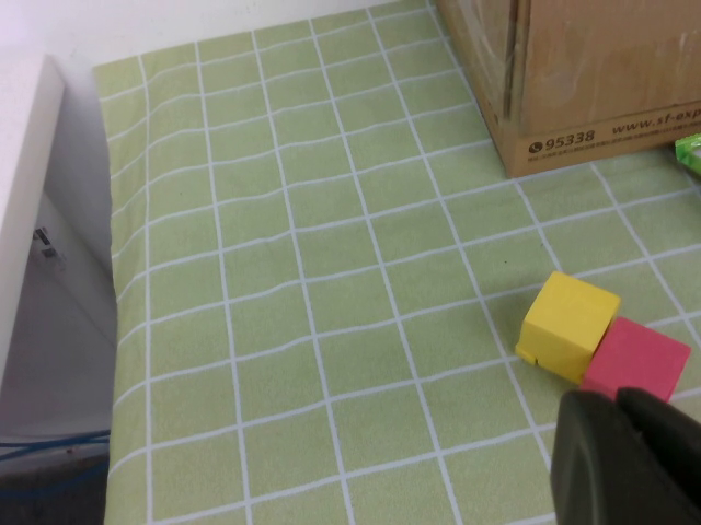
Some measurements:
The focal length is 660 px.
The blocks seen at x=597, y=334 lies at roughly 32 centimetres from the camera.
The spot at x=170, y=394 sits 37 centimetres from the camera.
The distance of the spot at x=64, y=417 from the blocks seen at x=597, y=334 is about 94 centimetres.
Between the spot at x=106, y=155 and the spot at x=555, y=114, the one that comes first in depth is the spot at x=555, y=114.
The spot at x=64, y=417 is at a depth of 104 centimetres.
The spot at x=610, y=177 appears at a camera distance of 42 centimetres.
